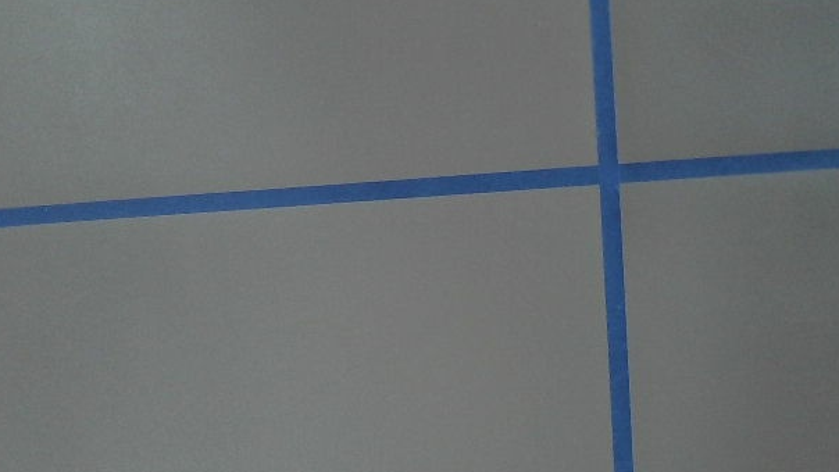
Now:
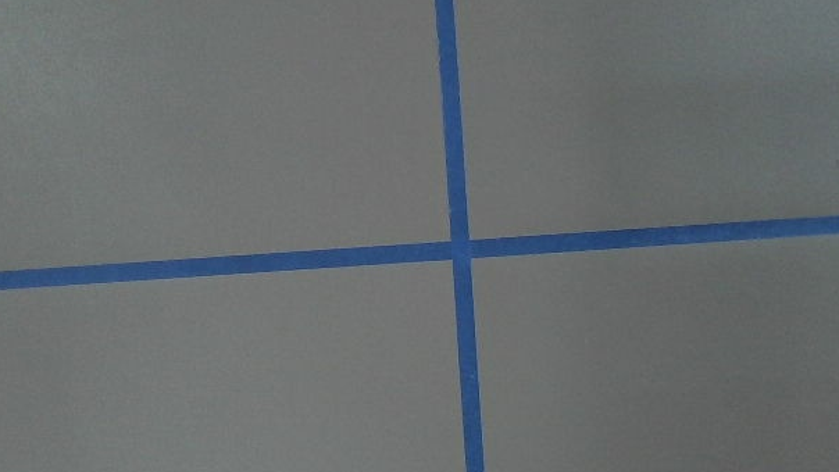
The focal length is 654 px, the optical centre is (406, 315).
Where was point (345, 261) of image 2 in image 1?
[486, 187]
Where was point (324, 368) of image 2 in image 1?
[462, 298]
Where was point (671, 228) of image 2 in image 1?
[838, 150]
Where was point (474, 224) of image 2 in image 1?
[623, 147]
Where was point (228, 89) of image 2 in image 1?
[366, 8]
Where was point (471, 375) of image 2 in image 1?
[617, 306]
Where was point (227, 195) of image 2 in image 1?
[364, 118]
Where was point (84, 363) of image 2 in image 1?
[218, 291]
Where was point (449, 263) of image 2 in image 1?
[596, 188]
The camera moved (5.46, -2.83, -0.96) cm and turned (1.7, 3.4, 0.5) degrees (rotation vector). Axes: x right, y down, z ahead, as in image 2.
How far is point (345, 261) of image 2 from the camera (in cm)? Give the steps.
Match in image 1: (486, 187)
Lens distortion: small
Corrected for the turn = (486, 187) rotated by (-1.7, -3.4, -0.5) degrees = (446, 207)
Disparity in x = 446 − 345 = 101 px
Pixels from centre = 446 − 406 = 40 px
Depth = (focal length × move right − pixels from centre × move ahead) ÷ disparity = (654 × 5.46 − 40 × (-0.96)) ÷ 101 = (3570.84 − (-38.4)) ÷ 101 = 3609.24 ÷ 101 = 35.7 cm
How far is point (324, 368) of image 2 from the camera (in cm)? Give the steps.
Match in image 1: (462, 298)
Lens distortion: small
Corrected for the turn = (462, 298) rotated by (-1.7, -3.4, -0.5) degrees = (423, 317)
Disparity in x = 423 − 324 = 99 px
Pixels from centre = 423 − 406 = 17 px
Depth = (focal length × move right − pixels from centre × move ahead) ÷ disparity = (654 × 5.46 − 17 × (-0.96)) ÷ 99 = (3570.84 − (-16.32)) ÷ 99 = 3587.16 ÷ 99 = 36.2 cm
